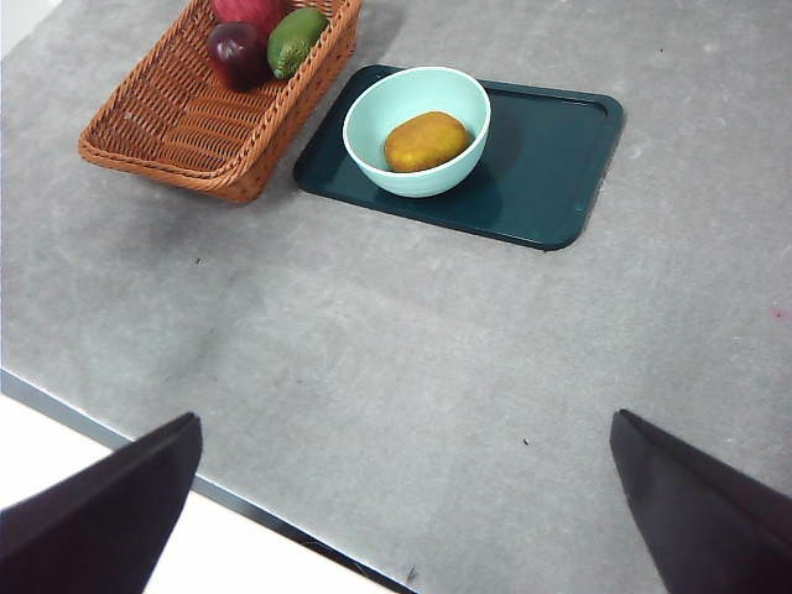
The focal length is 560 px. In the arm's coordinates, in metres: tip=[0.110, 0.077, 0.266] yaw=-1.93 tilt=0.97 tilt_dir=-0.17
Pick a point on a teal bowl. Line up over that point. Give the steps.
Teal bowl: at (413, 92)
Spot straight below the gripper: (515, 574)
Error right in the image ≈ -0.045 m
Error up in the image ≈ 0.369 m
Image right, in the arm's axes = (cos(yaw), sin(yaw)) = (cos(-1.93), sin(-1.93)) = (-0.352, -0.936)
Image up, in the arm's axes = (-sin(yaw), cos(yaw)) = (0.936, -0.352)
Move = error right * image right + error up * image up = -0.045 * (-0.352, -0.936) + 0.369 * (0.936, -0.352) = (0.361, -0.088) m
Target = tip + move = (0.110, 0.077) + (0.361, -0.088) = (0.471, -0.011) m
Length of the move = sqrt(0.361^2 + (-0.088)^2) = 0.372 m
Lined up already (within 0.02 m)? 0.372 >= 0.02, so no
